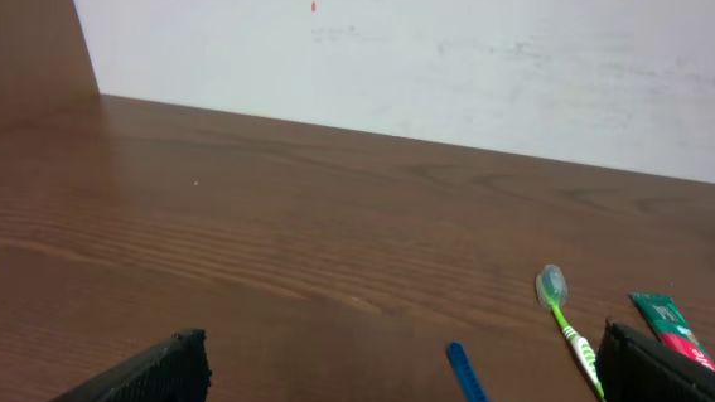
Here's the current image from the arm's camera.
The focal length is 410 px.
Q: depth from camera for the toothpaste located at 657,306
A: Seen from the camera, the toothpaste located at 657,306 lies at a depth of 341 mm.
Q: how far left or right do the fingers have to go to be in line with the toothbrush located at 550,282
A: Laterally, the toothbrush located at 550,282 lies away from the gripper tips by 130 mm to the right.
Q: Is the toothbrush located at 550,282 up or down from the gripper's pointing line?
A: To aim directly at the toothbrush located at 550,282, the end effector must shift, in its own frame, down.
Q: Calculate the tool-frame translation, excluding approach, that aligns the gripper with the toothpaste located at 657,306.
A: To line the gripper up with the toothpaste located at 657,306 in its own frame, it should move 221 mm to the right and 157 mm down.
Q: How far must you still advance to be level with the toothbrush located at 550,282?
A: The approach-axis offset between the TCP and the toothbrush located at 550,282 is 207 mm.
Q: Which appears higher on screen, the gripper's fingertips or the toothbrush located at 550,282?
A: In the image, the toothbrush located at 550,282 appears higher than the gripper's fingertips.
